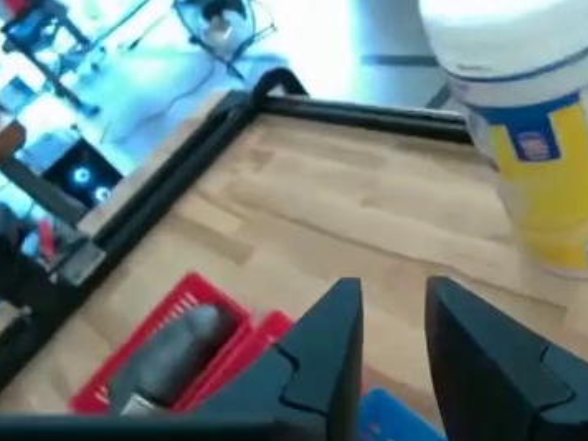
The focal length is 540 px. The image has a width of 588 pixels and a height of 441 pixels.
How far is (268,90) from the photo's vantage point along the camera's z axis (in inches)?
30.77

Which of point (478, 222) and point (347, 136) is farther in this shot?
point (347, 136)

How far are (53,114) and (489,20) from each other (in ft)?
13.33

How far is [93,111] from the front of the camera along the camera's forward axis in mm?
4045

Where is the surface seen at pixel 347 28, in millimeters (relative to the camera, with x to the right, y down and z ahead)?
(303, -1065, 2976)

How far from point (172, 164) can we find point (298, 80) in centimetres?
21.5

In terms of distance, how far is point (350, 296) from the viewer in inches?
3.74

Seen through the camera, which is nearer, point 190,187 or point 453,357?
point 453,357

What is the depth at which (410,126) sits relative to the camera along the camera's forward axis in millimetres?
551

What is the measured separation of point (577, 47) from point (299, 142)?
44.9cm

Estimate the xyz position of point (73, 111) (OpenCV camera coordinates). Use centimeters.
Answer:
(-152.1, -76.2, 393.9)

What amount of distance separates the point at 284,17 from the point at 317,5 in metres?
0.29

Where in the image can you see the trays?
(230, 364)

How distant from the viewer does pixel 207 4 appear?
3657 millimetres

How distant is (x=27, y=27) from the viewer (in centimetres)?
378.3

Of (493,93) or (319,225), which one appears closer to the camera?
(493,93)

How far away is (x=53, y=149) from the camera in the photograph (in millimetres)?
3025

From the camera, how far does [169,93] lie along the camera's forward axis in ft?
11.92
